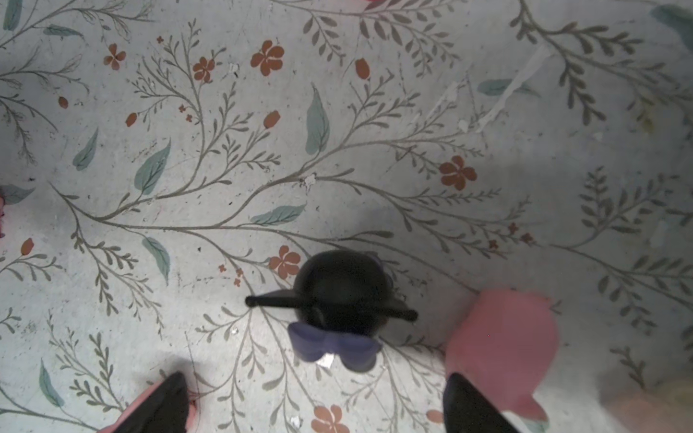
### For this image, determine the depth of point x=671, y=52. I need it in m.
0.136

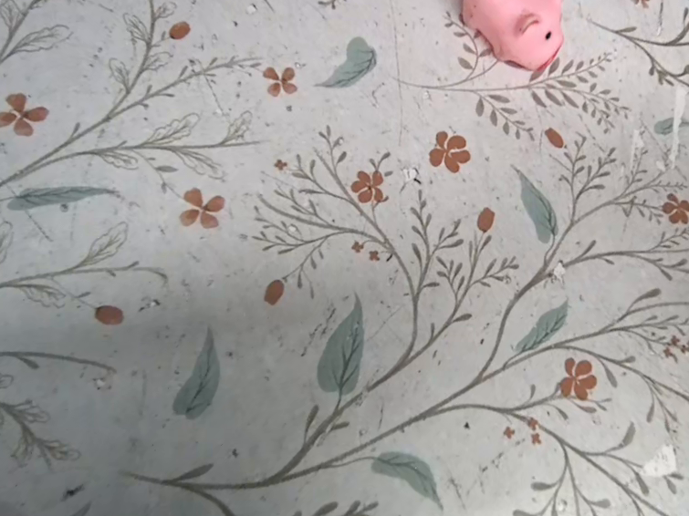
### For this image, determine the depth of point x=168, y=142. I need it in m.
0.226

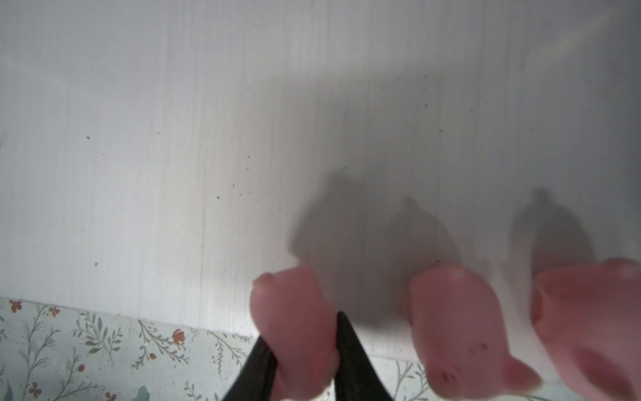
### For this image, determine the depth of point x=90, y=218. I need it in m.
0.126

